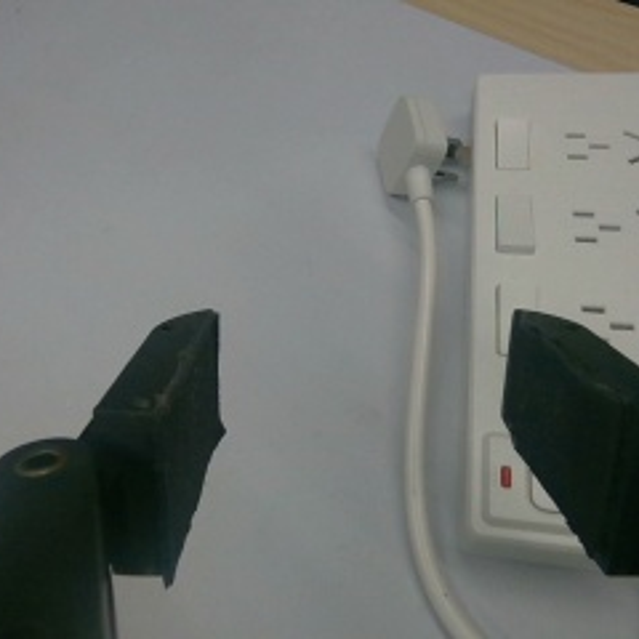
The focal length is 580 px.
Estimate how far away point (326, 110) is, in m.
0.312
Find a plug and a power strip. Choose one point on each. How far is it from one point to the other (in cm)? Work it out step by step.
Plug: pixel (416, 147), depth: about 24.5 cm
Power strip: pixel (592, 254), depth: about 21.6 cm
Difference in the image plane: about 7.8 cm
Depth difference = 24.5 - 21.6 = 2.9 cm
Straight-line distance = sqrt(difference in the image plane^2 + depth difference^2) = sqrt(7.8^2 + 2.9^2) = 8.3 cm
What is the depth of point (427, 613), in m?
0.185
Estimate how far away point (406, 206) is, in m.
0.271
